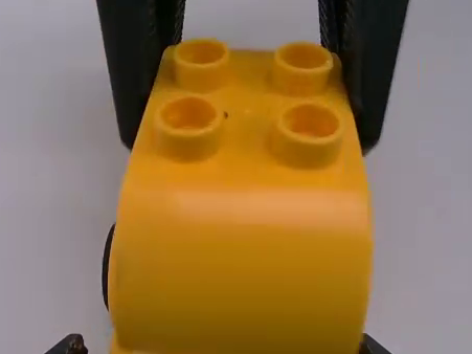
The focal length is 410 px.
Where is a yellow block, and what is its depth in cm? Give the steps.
Pixel: (243, 246)
Edge pixels: (121, 193), (369, 208)
Size in pixels = √((369 − 121)² + (208 − 193)²) = 248 px
True size ≈ 3.2 cm
Distance = focal length × true size / size in pixels = 410 × 3.2 / 248 = 5.3 cm
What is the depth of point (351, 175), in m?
0.054
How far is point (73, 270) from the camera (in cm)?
12.7
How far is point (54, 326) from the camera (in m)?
0.116
